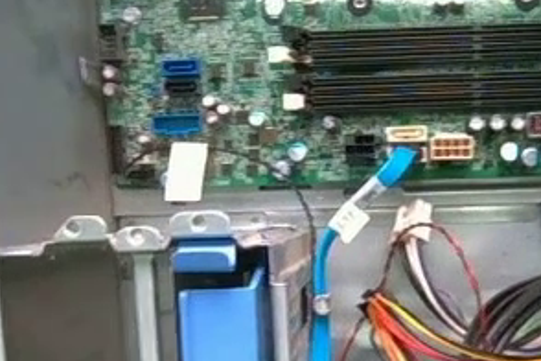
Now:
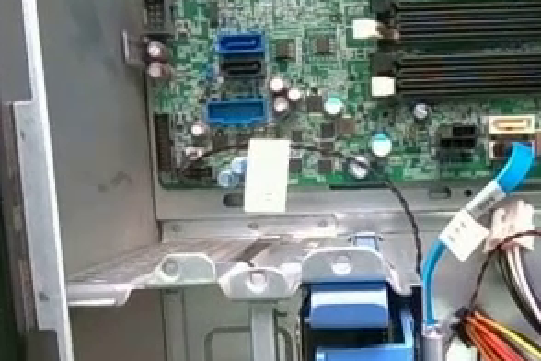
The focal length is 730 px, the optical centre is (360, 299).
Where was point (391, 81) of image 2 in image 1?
[301, 97]
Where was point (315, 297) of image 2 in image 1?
[180, 249]
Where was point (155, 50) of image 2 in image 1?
[109, 73]
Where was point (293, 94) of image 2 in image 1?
[222, 109]
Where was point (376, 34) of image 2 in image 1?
[288, 58]
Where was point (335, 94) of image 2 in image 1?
[260, 109]
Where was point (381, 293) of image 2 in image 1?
[230, 247]
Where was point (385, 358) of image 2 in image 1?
[234, 296]
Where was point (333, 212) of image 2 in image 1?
[262, 210]
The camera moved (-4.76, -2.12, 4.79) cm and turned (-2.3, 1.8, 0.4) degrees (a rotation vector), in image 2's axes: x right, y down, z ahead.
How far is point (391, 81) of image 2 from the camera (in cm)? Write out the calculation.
Match in image 1: (301, 97)
Lens distortion: small
Corrected for the turn = (301, 97) rotated by (2.3, -1.8, -0.4) degrees = (275, 65)
Shift in x = 275 - 391 = -116 px
Pixels from centre = 275 - 360 = -85 px
Depth = (focal length * move right - pixels from centre * move ahead) / shift = (730 * (-4.76) - (-85) * 4.79) / (-116) = (-3474.8 - (-407.15)) / (-116) = -3067.65 / (-116) = 26.4 cm
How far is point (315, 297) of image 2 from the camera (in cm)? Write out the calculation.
Match in image 1: (180, 249)
Lens distortion: small
Corrected for the turn = (180, 249) rotated by (2.3, -1.8, -0.4) degrees = (154, 220)
Shift in x = 154 - 315 = -161 px
Pixels from centre = 154 - 360 = -206 px
Depth = (focal length * move right - pixels from centre * move ahead) / shift = (730 * (-4.76) - (-206) * 4.79) / (-161) = (-3474.8 - (-986.74)) / (-161) = -2488.06 / (-161) = 15.5 cm
